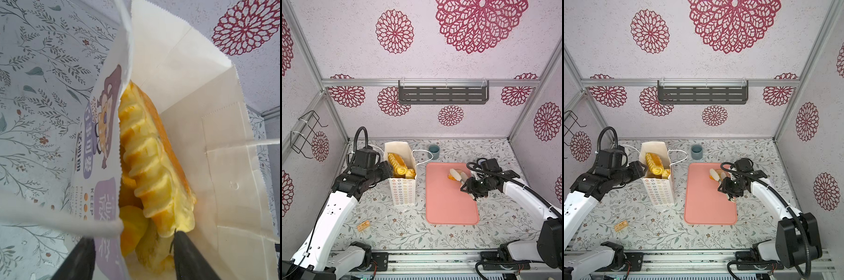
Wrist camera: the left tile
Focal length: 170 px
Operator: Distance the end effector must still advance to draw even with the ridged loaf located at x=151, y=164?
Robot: Estimated 6.0 centimetres.
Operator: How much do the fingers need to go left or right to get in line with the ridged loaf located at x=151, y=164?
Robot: 1.4 centimetres to the right to line up with the ridged loaf located at x=151, y=164.
